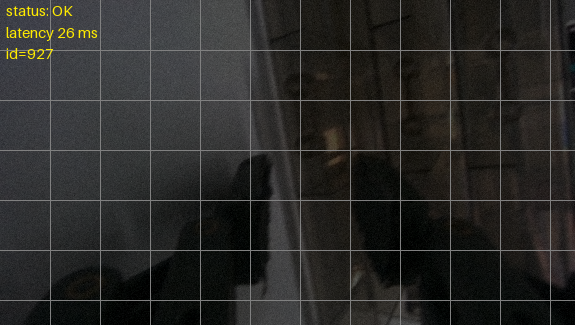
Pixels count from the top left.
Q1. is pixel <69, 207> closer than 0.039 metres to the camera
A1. no

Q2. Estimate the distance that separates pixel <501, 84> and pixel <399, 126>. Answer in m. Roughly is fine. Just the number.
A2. 0.04

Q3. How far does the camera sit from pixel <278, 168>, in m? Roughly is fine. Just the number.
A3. 0.14

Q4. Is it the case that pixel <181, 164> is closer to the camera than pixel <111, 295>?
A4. no

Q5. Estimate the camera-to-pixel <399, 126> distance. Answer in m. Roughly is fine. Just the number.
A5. 0.14

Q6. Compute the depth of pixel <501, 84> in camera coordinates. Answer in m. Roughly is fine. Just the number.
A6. 0.11

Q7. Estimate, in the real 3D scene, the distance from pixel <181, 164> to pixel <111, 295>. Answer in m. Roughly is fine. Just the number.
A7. 0.05

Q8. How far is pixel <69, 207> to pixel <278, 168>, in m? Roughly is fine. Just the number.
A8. 0.08

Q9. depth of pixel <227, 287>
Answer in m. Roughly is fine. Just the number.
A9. 0.05

